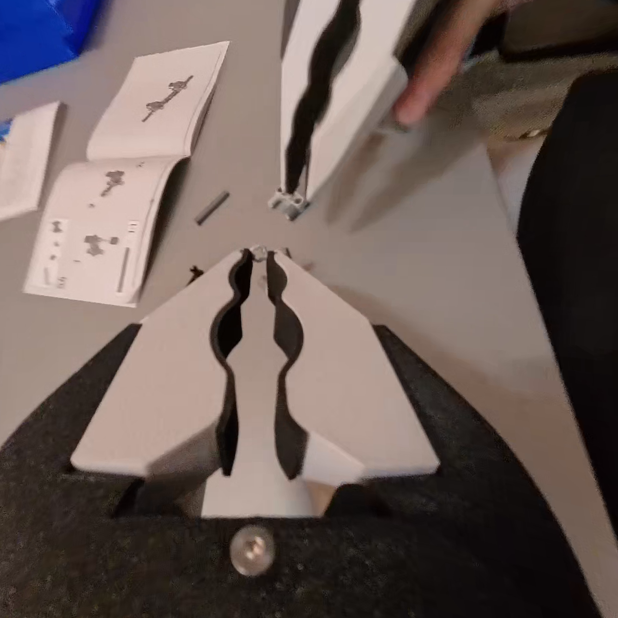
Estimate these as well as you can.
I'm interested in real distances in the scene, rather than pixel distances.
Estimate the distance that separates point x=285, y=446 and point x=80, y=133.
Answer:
14.7 inches
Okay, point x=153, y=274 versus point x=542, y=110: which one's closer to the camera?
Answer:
point x=153, y=274
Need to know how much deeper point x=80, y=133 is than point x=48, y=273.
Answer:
2.5 inches
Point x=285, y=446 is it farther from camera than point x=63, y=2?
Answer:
no
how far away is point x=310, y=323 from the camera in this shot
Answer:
3.9 inches
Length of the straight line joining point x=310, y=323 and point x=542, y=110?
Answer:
52.6 inches
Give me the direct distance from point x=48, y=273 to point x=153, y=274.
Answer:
3.5 inches
